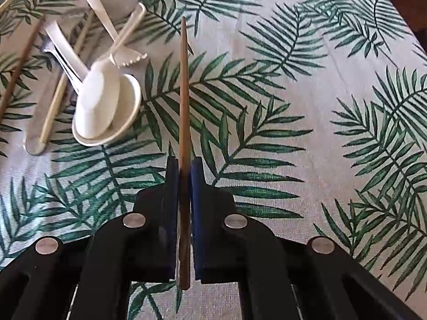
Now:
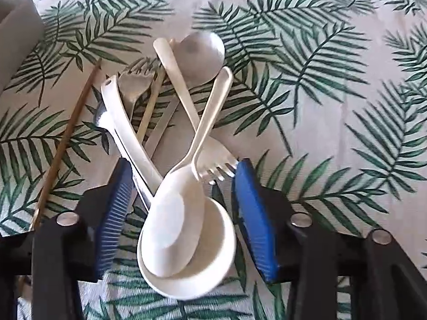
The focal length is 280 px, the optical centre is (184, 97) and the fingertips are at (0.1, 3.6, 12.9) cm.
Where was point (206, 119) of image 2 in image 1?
[123, 33]
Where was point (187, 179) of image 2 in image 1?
[105, 63]
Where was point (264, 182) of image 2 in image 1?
[171, 71]
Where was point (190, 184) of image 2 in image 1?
[108, 65]
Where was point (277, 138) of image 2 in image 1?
[180, 44]
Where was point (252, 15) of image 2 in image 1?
out of view
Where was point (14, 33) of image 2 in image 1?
out of view
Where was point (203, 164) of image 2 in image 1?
[120, 60]
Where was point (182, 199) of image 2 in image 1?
[102, 74]
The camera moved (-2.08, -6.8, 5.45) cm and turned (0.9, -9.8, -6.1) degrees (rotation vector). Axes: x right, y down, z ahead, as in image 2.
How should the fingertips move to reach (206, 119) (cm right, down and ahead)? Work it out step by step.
Same point in image 1: (123, 33)
Lens distortion: small
With the camera's turn undone = (123, 33) rotated by (-0.9, 9.8, 6.1) degrees = (179, 35)
Disparity in y = 35 - 119 = -84 px
Pixels from centre = 35 - 97 = -62 px
Depth = (focal length * move down - pixels from centre * move ahead) / disparity = (280 * (-6.8) - (-62) * 5.45) / (-84) = (-1904 - (-337.9)) / (-84) = -1566.1 / (-84) = 18.6 cm
Right of the camera = (x - centre x) * depth / focal length = (206 - 184) * 18.6 / 280 = 1.5 cm
Down from the camera = (y - centre y) * depth / focal length = (119 - 97) * 18.6 / 280 = 1.5 cm
From the fingertips = (right, down, depth) - fingertips = (1.5, 1.5, 18.6) - (0.1, 3.6, 12.9) = (1.4, -2.1, 5.7) cm
Between the fingers? no
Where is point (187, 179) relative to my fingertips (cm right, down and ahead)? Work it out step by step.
Same point in image 1: (105, 63)
Lens distortion: small
With the camera's turn undone = (105, 63) rotated by (-0.9, 9.8, 6.1) degrees = (158, 63)
Disparity in y = 63 - 179 = -116 px
Pixels from centre = 63 - 97 = -34 px
Depth = (focal length * move down - pixels from centre * move ahead) / disparity = (280 * (-6.8) - (-34) * 5.45) / (-116) = (-1904 - (-185.3)) / (-116) = -1718.7 / (-116) = 14.8 cm
Right of the camera ≈ 0.2 cm
Down from the camera ≈ 4.5 cm
From the fingertips = (right, down, depth) - fingertips = (0.2, 4.5, 14.8) - (0.1, 3.6, 12.9) = (0.1, 0.9, 1.9) cm
Between the fingers? no
